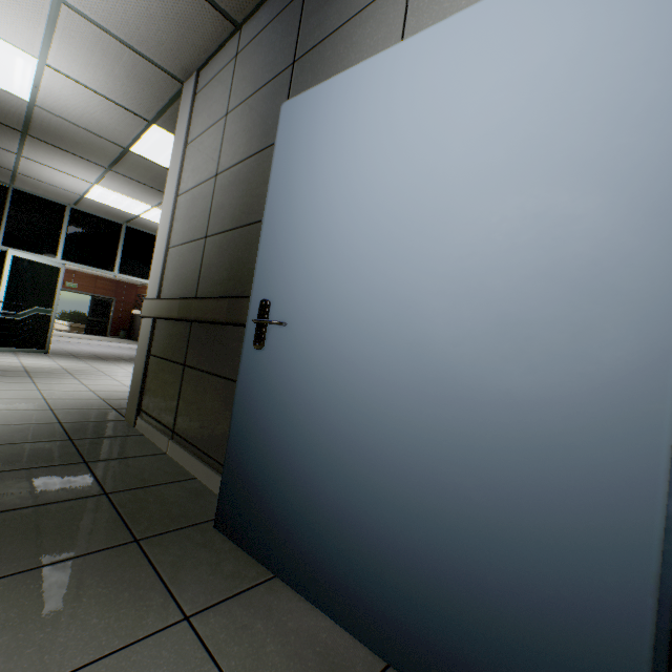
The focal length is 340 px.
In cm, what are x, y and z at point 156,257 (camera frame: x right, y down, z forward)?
(-167, -73, 314)

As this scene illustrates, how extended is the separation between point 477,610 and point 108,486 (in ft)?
6.13

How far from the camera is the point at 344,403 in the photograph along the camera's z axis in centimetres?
117

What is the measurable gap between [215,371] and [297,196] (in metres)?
1.24

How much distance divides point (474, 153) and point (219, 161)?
2177mm

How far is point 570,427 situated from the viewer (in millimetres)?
777

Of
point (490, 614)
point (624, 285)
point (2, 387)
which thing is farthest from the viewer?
point (2, 387)

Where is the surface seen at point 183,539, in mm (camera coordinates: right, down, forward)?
(-662, 880, 1455)

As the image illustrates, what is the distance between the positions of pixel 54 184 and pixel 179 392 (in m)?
6.54

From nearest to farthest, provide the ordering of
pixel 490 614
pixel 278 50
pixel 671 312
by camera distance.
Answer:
pixel 671 312
pixel 490 614
pixel 278 50

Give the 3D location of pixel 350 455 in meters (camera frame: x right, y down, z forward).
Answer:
(0.05, 0.40, 1.13)

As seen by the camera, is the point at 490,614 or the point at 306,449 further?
the point at 306,449

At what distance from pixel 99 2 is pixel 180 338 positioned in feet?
8.69

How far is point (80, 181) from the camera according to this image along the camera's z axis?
237 inches

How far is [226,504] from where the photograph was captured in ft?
4.90

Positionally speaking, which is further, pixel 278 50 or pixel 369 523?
pixel 278 50

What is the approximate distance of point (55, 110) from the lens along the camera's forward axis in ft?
13.2

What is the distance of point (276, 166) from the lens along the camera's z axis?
5.22 ft

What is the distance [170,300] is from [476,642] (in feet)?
8.95

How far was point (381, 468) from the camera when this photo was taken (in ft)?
3.46

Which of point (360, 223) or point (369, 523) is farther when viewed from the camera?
point (360, 223)

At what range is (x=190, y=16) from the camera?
258cm

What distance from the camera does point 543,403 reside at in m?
0.82
